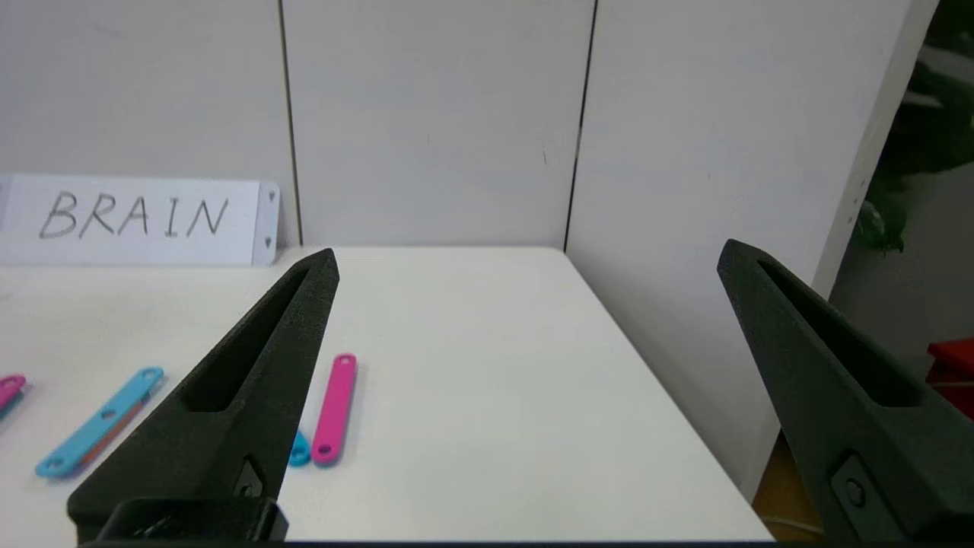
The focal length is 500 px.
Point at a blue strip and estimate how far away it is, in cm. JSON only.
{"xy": [62, 461], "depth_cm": 32.7}
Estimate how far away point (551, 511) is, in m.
0.328
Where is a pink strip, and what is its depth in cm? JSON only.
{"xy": [332, 421], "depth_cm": 37.7}
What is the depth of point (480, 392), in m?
0.438
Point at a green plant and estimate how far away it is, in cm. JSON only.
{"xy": [928, 147], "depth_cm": 66.6}
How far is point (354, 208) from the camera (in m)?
0.713
